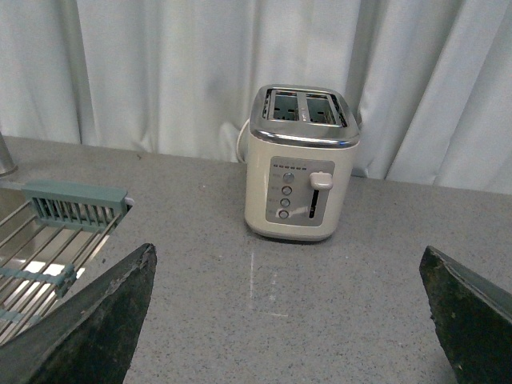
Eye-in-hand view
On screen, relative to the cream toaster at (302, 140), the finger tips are lower.
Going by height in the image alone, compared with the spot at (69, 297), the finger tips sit higher.
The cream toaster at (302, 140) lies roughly 12.4 in from the fingertips.
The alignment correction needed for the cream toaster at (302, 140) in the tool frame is 1.9 in right and 2.8 in down.
